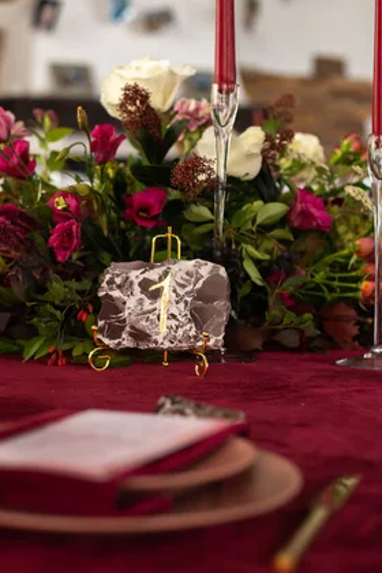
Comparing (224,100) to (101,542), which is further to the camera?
(224,100)

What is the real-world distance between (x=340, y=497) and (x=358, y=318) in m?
0.66

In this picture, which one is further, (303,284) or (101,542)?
(303,284)

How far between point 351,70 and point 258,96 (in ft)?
1.81

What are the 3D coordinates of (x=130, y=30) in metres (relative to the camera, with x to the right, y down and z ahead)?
(-0.27, -1.14, 4.31)

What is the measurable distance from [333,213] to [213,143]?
19cm

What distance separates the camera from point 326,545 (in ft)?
1.29

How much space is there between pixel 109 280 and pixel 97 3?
141 inches

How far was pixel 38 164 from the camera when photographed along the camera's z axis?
1.12 m

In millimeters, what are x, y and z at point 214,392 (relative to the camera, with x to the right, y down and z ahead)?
(19, 84, 781)

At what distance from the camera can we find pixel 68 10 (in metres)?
4.17

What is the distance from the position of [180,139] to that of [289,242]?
18 cm

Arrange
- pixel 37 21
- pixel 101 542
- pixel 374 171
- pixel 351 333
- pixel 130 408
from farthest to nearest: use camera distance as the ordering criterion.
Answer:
pixel 37 21, pixel 351 333, pixel 374 171, pixel 130 408, pixel 101 542

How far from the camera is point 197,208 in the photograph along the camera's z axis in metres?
1.00

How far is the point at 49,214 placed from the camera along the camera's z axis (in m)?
1.02

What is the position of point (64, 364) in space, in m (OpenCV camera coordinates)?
(-0.12, 0.07, 0.93)

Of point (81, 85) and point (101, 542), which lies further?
point (81, 85)

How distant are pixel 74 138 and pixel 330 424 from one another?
3.59m

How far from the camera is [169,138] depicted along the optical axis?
1023mm

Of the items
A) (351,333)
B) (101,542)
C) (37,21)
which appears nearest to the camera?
(101,542)

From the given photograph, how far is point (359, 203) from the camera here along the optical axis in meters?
1.15

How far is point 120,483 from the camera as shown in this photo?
400 millimetres

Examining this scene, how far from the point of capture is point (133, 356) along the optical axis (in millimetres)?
958
